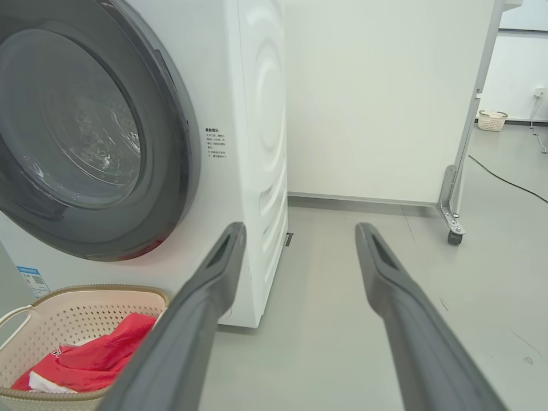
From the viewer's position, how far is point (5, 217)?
1.816 feet

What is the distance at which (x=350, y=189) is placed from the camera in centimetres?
98.2

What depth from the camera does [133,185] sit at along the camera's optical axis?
0.480m

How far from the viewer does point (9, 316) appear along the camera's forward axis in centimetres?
46.4

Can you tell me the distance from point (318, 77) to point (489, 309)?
76.0 centimetres

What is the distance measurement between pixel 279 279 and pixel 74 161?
1.688 feet

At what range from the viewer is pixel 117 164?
19.59 inches

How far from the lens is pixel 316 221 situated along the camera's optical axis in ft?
3.381

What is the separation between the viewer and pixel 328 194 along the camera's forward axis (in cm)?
100.8

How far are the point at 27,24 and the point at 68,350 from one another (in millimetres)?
463

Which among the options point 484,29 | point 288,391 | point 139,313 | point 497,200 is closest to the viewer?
point 288,391

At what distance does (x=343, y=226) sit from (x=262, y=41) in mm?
672

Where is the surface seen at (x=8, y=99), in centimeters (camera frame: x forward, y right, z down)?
(47.3, -42.8, -17.1)

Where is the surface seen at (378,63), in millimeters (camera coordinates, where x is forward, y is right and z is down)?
(794, 291, -395)

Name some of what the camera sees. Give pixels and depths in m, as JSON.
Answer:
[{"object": "white panel", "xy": [380, 86], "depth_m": 0.817}]

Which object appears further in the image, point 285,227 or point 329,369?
point 285,227

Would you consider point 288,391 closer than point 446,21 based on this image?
Yes

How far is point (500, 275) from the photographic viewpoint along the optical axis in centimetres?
70.1
